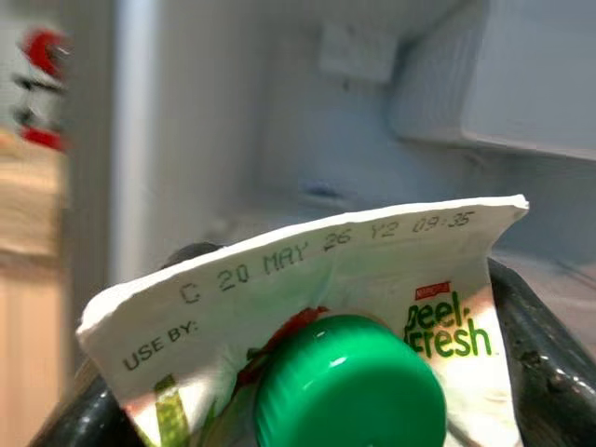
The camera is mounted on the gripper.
| distance from camera to the green cap near (x=349, y=386) | 2.3in |
| pixel (x=352, y=93) observed depth | 17.2in |
| depth to pixel (x=244, y=426) | 2.6in |
